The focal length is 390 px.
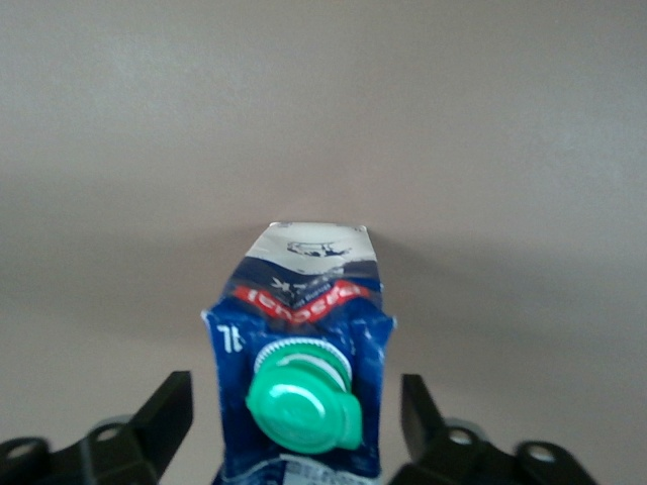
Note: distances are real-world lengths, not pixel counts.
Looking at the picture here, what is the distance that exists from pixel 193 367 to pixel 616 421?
1.204 ft

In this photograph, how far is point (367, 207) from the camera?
0.992 feet

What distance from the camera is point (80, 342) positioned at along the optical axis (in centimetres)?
33.6

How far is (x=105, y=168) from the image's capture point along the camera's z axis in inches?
11.92

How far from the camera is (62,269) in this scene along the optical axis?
0.32 meters

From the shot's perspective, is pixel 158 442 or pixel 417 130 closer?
pixel 158 442

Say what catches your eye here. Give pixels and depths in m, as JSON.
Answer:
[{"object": "milk", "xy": [304, 304], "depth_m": 0.150}]

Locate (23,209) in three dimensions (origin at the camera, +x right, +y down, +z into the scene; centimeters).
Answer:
(-24.4, -2.8, 31.2)

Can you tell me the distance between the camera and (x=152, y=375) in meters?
0.34

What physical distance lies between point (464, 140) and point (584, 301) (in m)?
0.16

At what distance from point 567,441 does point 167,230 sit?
15.19 inches

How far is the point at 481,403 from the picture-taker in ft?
1.10

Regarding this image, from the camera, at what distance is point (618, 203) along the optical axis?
0.968ft

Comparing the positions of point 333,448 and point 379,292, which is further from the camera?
point 379,292

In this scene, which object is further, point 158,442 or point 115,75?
point 115,75

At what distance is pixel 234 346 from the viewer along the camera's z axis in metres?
0.12

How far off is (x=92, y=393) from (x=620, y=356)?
0.46m

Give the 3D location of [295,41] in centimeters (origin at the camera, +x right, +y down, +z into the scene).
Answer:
(-2.2, -14.5, 27.9)
